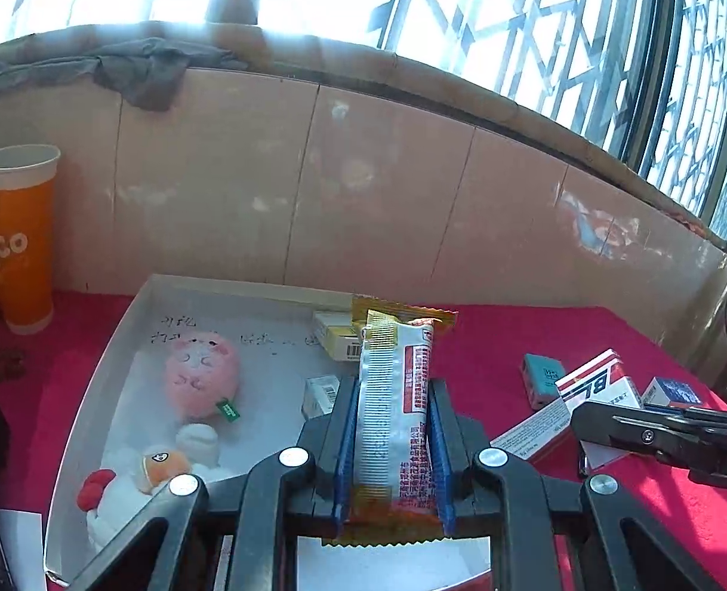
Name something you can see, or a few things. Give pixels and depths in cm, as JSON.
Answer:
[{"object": "snack packet", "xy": [395, 394], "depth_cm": 10.7}, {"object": "white tray", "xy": [99, 394], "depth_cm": 20.9}]

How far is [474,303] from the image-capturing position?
0.55 m

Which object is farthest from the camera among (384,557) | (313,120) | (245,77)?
(313,120)

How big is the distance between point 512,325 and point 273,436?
385mm

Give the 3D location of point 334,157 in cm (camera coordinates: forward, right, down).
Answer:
(37.0, -3.2, -14.5)

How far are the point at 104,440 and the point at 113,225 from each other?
0.22m

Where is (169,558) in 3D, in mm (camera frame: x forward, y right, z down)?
(48, -37, 48)

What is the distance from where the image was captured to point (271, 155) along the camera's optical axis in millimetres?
345

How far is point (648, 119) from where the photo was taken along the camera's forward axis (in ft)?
2.01

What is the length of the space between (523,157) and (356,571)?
0.50 metres

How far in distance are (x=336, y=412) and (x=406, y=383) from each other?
2.4 centimetres

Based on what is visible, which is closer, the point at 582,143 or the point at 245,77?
the point at 245,77

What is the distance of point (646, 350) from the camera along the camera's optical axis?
0.52m

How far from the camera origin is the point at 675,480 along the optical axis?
0.26 metres

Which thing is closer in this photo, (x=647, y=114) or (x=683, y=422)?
(x=683, y=422)

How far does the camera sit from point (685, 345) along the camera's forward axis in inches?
50.82

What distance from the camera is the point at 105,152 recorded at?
0.28 m

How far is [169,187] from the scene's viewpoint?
32.3 centimetres
